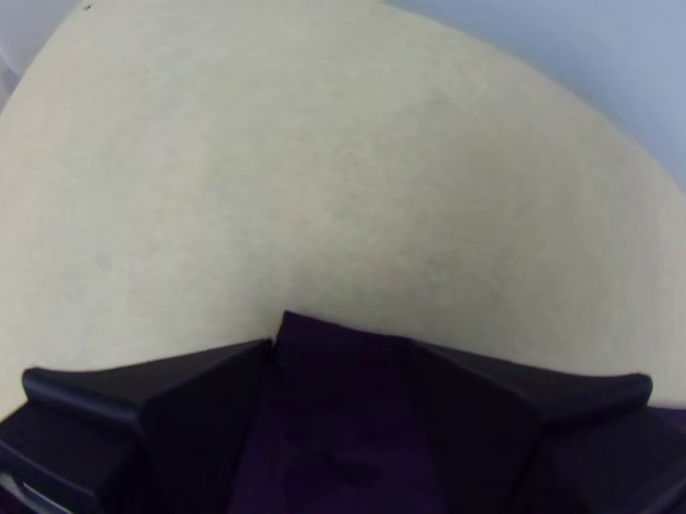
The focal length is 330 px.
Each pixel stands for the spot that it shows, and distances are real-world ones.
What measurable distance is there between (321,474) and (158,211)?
0.127 metres

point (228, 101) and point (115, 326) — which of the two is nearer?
point (115, 326)

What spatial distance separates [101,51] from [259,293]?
0.636 feet

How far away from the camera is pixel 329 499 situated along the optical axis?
0.105m

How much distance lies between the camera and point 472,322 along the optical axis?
0.127 m

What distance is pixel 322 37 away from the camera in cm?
14.5

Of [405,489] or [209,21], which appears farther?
[209,21]

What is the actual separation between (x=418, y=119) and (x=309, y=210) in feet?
0.221

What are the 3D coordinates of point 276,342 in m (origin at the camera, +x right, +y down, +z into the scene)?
(-0.025, 0.032, 0.119)

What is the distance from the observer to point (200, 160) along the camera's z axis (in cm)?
13.0

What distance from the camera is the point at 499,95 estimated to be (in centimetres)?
14.8

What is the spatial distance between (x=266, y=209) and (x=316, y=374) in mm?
67

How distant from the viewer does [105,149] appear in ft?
0.417

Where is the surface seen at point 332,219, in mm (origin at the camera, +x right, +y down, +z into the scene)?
(-4, -15, 129)

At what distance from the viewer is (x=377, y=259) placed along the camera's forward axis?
0.128 meters

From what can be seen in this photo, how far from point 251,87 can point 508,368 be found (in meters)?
0.152

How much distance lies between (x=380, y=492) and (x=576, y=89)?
28.3 centimetres

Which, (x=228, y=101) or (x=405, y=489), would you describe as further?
(x=228, y=101)

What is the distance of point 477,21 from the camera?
6.49 inches

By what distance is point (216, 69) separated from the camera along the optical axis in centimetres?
13.8

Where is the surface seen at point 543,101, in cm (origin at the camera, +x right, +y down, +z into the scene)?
(11.8, -9.2, 15.1)
